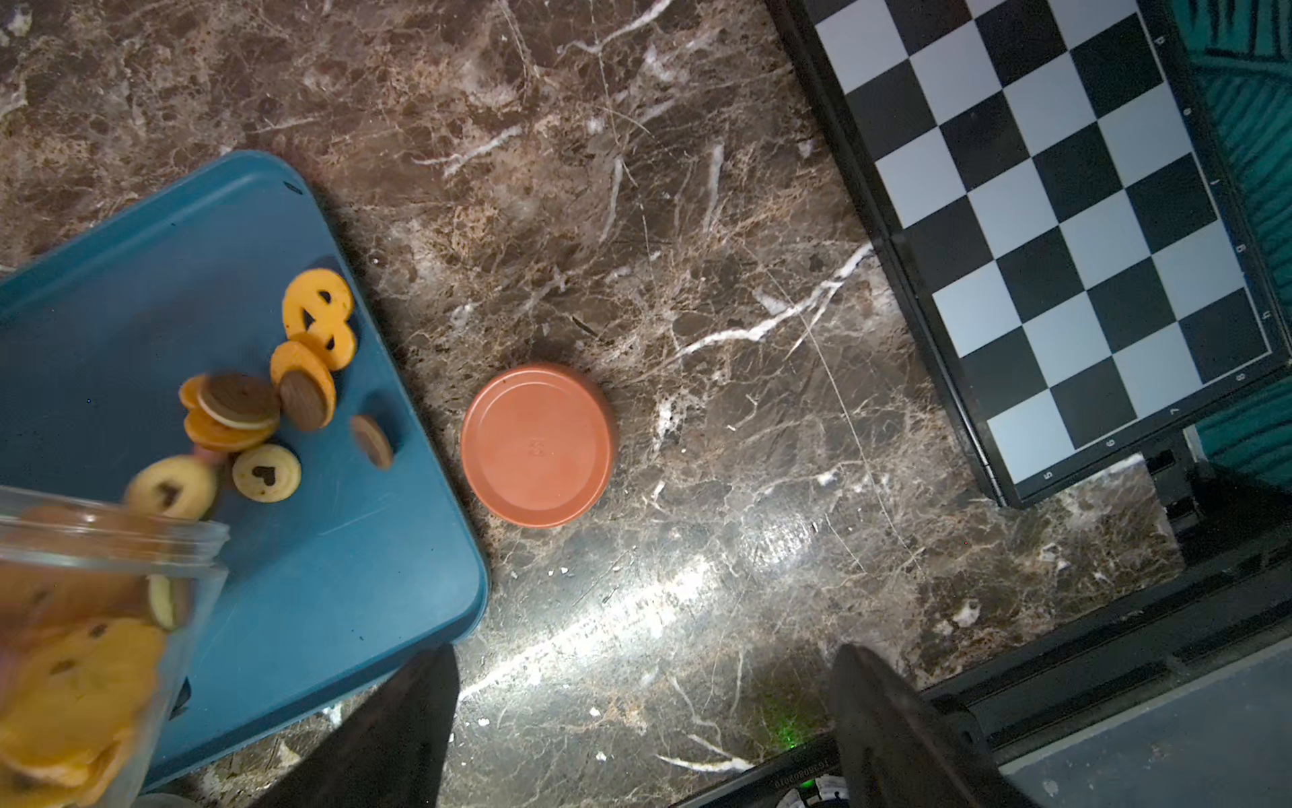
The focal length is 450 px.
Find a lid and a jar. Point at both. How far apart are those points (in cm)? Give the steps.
Lid: pixel (540, 433), depth ~ 23.5 cm
Jar: pixel (110, 576), depth ~ 15.8 cm
Difference in the image plane ~ 14.1 cm
Depth difference = 23.5 - 15.8 = 7.7 cm
Distance = sqrt(difference in the image plane**2 + depth difference**2) = sqrt(14.1**2 + 7.7**2) = 16.1 cm
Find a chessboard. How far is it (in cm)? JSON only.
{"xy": [1016, 119], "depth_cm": 20.8}
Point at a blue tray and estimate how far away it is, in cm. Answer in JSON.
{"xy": [150, 304], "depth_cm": 24.8}
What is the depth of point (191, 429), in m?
0.210
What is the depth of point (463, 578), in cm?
25.6
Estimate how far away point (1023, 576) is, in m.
0.254
